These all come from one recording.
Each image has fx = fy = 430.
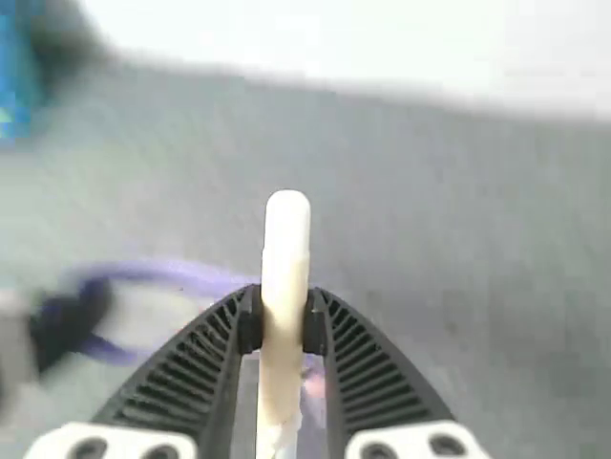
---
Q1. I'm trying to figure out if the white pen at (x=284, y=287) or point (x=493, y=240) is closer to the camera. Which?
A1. The white pen at (x=284, y=287)

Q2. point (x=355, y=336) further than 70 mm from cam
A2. Yes

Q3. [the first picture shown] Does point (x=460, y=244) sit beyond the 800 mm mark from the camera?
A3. No

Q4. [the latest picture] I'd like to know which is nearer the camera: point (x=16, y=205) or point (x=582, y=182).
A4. Point (x=582, y=182)

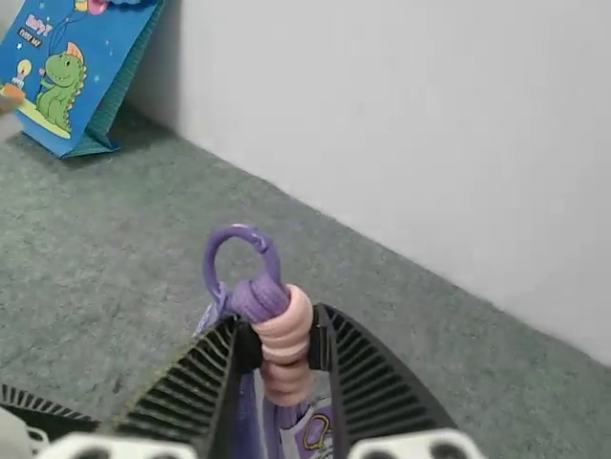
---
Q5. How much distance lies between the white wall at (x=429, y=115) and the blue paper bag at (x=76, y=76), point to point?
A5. 431 mm

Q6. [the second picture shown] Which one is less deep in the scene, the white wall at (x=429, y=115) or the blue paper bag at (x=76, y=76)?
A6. The white wall

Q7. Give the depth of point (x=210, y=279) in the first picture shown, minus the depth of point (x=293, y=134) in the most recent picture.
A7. -133 mm

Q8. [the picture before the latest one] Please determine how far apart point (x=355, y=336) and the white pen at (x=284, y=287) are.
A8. 24 mm

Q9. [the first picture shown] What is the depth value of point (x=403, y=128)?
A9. 490 mm

